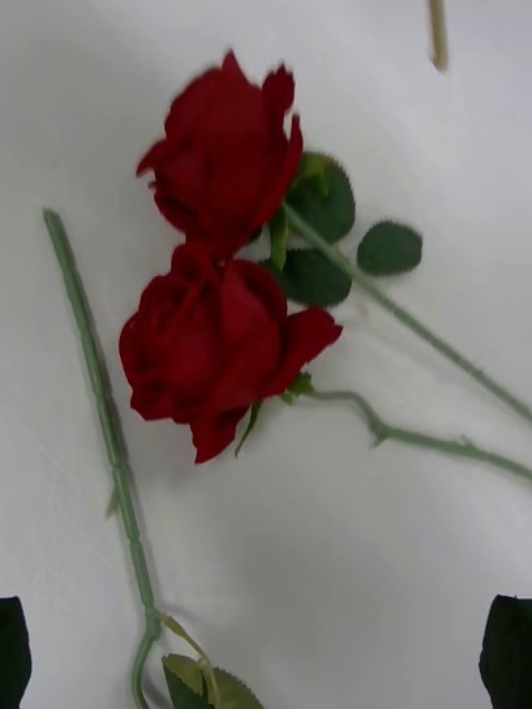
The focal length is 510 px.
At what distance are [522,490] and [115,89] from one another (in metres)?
0.33

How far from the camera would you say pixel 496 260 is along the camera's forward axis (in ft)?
1.11

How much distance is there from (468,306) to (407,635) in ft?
0.64

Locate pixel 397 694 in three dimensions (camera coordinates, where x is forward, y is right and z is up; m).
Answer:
(0.266, 0.069, -0.179)

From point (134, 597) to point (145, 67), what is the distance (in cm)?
27.3

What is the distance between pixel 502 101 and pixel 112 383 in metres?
0.33

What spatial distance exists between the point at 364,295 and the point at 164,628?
0.20 meters

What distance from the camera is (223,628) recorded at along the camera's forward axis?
243 mm

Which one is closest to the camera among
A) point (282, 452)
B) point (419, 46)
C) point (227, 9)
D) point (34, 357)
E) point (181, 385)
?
point (181, 385)

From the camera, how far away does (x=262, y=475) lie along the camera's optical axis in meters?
0.26

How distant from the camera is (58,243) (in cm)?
24.5

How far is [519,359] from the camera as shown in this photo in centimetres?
33.0

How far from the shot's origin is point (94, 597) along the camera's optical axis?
0.23m

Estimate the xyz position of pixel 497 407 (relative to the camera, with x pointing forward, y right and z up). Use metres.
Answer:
(0.318, 0.143, -0.033)

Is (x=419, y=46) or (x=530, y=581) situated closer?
(x=530, y=581)

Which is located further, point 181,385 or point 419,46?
point 419,46

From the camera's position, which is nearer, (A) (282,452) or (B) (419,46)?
(A) (282,452)

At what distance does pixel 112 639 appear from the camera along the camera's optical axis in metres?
0.23

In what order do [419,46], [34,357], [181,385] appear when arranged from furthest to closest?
[419,46] > [34,357] > [181,385]

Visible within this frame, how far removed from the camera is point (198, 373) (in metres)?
0.20

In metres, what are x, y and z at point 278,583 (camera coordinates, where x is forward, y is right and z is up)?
(0.255, 0.006, -0.115)

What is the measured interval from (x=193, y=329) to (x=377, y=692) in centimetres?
21.4

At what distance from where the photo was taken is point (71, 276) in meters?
0.24
